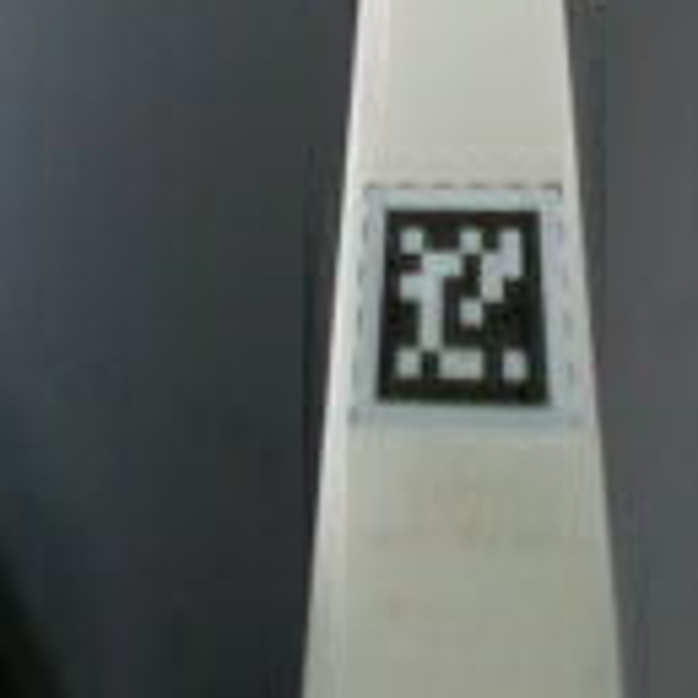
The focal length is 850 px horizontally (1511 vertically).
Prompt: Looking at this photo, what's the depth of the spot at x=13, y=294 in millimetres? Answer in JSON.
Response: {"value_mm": 298}

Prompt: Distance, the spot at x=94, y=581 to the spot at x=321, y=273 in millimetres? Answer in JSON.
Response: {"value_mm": 124}

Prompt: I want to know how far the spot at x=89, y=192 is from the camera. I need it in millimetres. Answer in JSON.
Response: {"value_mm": 285}

